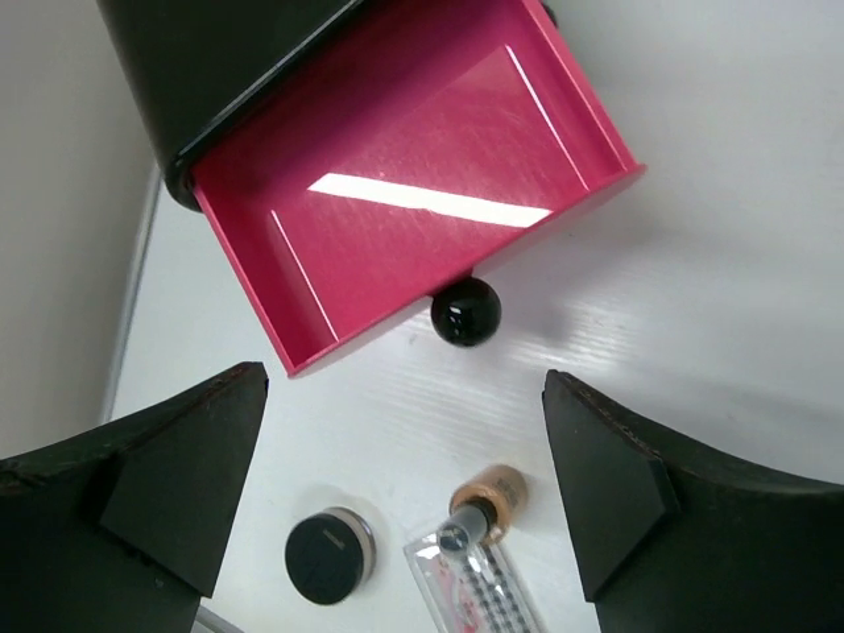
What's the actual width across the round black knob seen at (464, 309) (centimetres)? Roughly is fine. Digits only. 3
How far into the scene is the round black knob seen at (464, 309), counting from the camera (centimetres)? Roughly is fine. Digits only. 22
